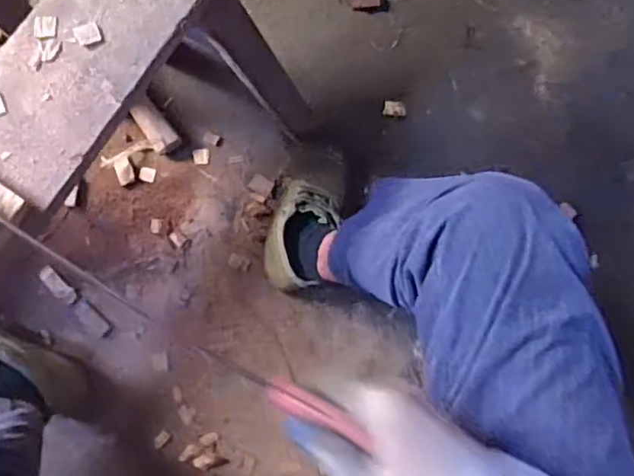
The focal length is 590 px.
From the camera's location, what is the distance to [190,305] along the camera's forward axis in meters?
0.920

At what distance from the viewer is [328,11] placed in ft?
3.524

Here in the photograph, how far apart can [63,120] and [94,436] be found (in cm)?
56.2

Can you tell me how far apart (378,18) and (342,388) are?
24.84 inches

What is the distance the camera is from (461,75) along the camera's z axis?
106.3 centimetres

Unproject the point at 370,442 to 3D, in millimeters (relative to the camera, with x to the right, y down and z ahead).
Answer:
(28, 122, 399)

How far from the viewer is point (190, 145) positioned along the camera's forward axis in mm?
971

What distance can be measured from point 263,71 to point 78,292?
17.59 inches

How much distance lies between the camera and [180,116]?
3.188ft

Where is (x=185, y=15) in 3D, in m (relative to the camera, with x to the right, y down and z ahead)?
(-0.121, -0.205, 0.511)

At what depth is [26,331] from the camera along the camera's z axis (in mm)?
876

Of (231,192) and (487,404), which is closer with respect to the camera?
(487,404)

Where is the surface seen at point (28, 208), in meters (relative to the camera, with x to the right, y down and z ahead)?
(-0.237, -0.023, 0.455)

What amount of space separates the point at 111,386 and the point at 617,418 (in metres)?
0.648

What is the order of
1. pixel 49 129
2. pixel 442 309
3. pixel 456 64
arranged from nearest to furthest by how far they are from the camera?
pixel 49 129 < pixel 442 309 < pixel 456 64

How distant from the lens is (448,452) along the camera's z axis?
39.7cm

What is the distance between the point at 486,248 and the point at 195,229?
0.549 m

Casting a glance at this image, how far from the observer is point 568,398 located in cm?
48.5

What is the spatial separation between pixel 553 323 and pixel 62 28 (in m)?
0.470

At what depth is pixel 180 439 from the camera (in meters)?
0.885

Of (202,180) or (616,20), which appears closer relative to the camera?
(202,180)

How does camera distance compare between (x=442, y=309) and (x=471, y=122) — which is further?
(x=471, y=122)

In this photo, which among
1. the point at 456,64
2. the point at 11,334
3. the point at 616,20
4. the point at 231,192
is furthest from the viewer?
the point at 616,20
